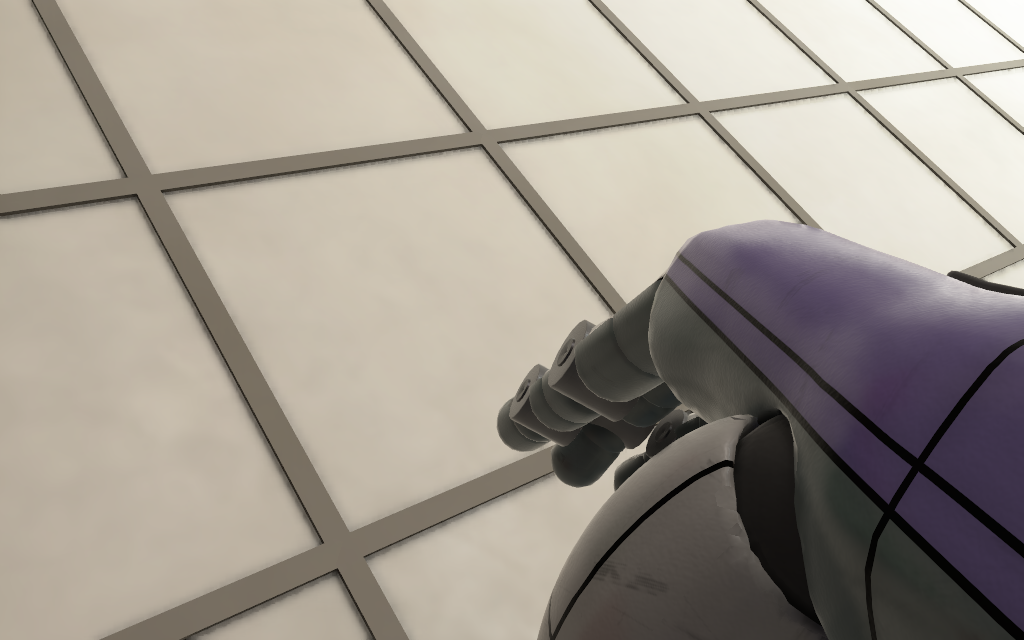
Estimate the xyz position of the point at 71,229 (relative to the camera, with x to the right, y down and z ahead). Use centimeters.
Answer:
(-28.4, -5.8, 57.2)

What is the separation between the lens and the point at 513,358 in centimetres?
63.7

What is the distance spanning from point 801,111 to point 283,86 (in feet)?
2.07

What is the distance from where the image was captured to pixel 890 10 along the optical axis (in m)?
1.42

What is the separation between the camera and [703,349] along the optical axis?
0.11 meters

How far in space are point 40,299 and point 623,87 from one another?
62.6cm

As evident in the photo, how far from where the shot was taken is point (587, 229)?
766 millimetres

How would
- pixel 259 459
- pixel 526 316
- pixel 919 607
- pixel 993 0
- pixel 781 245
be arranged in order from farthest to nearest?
pixel 993 0 > pixel 526 316 > pixel 259 459 > pixel 781 245 > pixel 919 607

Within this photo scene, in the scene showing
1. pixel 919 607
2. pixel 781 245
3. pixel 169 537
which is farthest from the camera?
pixel 169 537

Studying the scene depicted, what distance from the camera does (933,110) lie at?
3.983 feet

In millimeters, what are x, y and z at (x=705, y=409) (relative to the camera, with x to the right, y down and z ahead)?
(26, 12, 117)

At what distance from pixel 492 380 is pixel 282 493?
0.562 feet

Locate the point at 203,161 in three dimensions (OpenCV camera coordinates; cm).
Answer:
(-22.8, -11.7, 65.3)

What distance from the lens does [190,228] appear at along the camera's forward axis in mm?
608

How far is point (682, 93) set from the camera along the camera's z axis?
0.98 metres

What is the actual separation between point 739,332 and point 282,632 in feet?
1.35

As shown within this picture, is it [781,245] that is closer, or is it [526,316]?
[781,245]

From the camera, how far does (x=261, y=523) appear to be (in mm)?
490

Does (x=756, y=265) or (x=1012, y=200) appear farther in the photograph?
(x=1012, y=200)

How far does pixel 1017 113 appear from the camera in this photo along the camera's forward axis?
132.2 cm

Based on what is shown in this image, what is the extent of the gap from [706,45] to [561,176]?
404 mm

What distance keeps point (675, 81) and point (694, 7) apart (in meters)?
0.22

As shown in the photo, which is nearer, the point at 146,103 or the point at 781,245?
the point at 781,245
